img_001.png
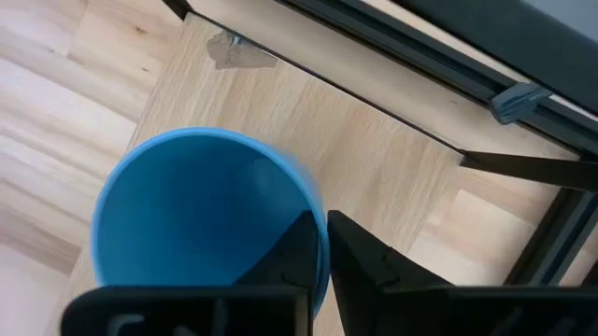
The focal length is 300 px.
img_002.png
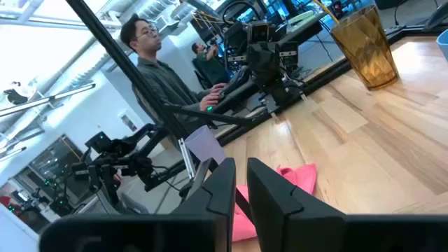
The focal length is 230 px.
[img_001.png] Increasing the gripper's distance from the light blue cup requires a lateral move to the right.
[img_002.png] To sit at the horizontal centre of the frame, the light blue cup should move left.
